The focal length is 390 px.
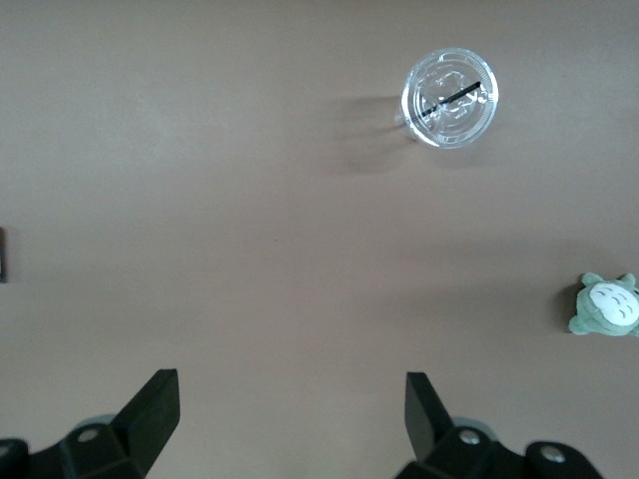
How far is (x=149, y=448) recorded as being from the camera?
4.89 inches

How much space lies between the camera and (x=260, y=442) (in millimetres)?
625

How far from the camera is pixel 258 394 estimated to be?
609 mm

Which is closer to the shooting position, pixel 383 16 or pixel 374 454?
pixel 383 16

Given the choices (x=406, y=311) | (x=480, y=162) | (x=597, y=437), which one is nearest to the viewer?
(x=480, y=162)

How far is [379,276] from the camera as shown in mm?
573

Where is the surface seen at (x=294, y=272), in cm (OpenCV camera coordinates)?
(-4.1, 4.7, 57.2)

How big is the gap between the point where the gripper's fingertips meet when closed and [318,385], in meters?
0.47

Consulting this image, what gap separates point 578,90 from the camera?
1.722ft

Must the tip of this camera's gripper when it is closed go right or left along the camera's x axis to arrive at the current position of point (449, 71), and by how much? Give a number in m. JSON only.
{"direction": "right", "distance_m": 0.140}

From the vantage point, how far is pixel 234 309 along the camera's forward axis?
0.58m

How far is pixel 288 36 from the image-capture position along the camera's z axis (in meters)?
0.51

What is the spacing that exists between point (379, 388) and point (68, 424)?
1.660ft

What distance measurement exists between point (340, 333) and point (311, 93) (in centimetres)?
35.2

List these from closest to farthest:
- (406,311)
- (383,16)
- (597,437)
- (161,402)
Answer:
(161,402) → (383,16) → (406,311) → (597,437)

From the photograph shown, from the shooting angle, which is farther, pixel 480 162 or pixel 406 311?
pixel 406 311

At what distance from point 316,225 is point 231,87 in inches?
8.75

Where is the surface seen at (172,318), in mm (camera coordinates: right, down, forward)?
(-228, 118, 586)

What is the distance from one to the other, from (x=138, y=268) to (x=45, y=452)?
50.8 cm

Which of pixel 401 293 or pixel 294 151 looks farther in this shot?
pixel 401 293

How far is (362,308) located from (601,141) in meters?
0.41

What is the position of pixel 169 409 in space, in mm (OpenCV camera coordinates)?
(-57, 63, 142)

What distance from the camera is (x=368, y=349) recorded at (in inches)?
23.41

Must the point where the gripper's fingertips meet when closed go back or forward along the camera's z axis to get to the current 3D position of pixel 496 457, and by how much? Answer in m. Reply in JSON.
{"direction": "back", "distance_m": 0.063}

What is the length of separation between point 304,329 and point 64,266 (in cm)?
37.0

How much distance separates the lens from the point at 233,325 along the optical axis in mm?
588

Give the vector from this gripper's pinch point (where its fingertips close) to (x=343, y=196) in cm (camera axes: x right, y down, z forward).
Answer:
(4.2, -12.4, 38.8)
